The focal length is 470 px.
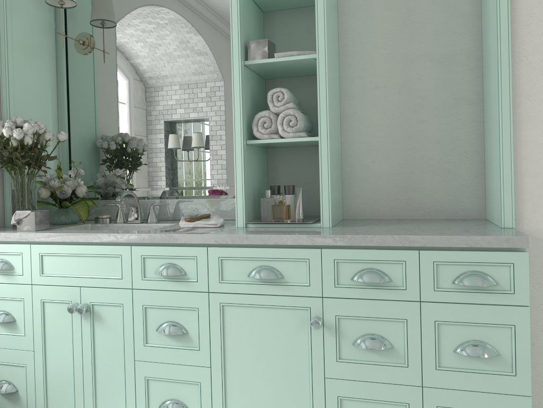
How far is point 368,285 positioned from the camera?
199 cm

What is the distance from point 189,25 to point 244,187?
122 cm

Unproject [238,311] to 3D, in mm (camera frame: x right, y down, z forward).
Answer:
(-150, 581, 2154)

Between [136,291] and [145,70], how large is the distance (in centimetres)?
149

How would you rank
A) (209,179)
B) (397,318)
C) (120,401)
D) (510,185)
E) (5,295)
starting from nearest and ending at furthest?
1. (397,318)
2. (510,185)
3. (120,401)
4. (5,295)
5. (209,179)

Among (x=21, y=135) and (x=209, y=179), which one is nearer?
(x=21, y=135)

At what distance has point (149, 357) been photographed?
7.48 ft

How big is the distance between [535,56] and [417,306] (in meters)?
1.21

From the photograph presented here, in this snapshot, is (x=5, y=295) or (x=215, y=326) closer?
(x=215, y=326)

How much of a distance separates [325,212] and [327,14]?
38.7 inches

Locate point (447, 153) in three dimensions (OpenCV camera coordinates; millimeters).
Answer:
(964, -166, 2568)

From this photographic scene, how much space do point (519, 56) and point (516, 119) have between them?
0.92 ft

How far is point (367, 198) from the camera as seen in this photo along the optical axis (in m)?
2.69

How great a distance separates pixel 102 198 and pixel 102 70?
86cm

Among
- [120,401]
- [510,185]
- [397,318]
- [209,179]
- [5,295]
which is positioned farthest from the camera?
[209,179]

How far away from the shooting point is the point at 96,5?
3154mm

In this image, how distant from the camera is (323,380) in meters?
2.05

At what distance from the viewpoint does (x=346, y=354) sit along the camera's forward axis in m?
2.02

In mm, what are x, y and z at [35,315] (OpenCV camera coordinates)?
(-1238, 688, 2462)

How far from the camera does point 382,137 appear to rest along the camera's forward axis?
2.66 metres

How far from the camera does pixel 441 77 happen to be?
101 inches

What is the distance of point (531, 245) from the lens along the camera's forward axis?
2.08 m

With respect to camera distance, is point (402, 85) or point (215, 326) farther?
point (402, 85)
